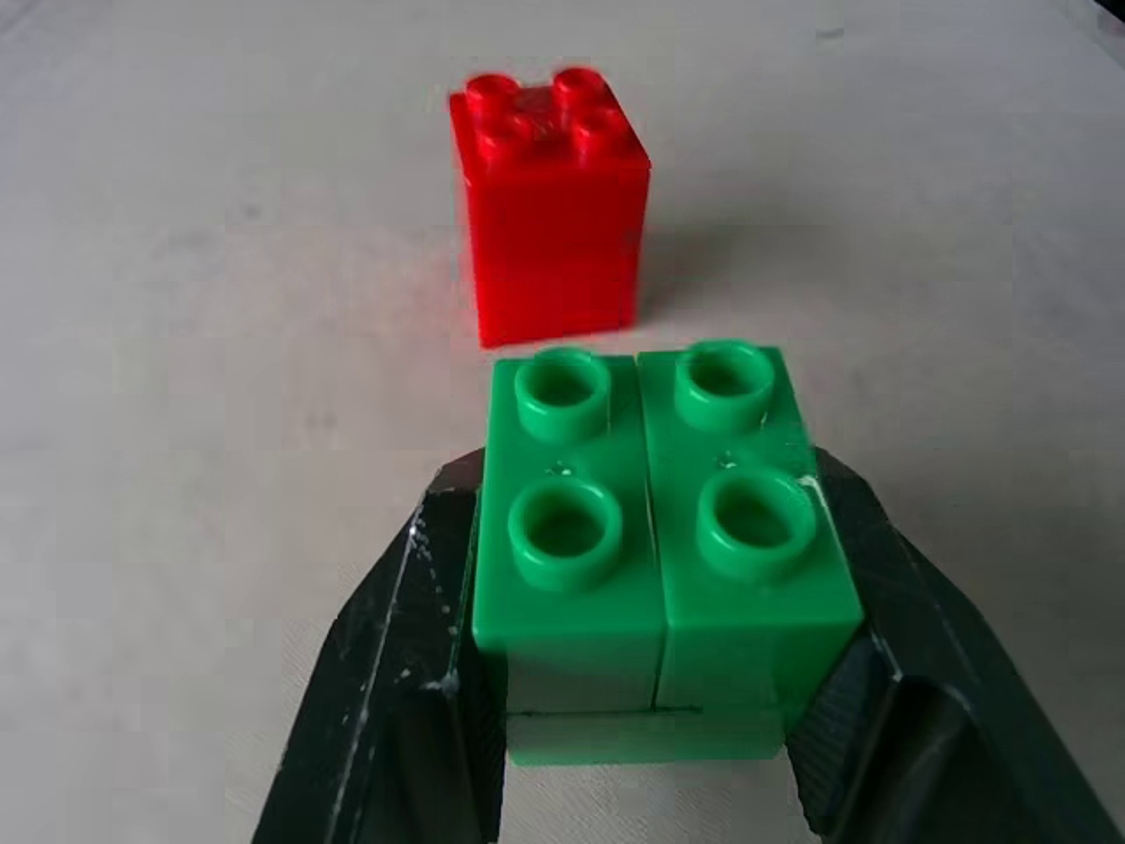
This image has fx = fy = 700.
Who is nearer to the camera, the green cube at 658,545 or the red cube at 551,204?
the green cube
is the red cube at 551,204 over 0.75 inches wide
Return a boolean.
true
how long the red cube at 551,204 in real life
(in inches)
1.9 inches
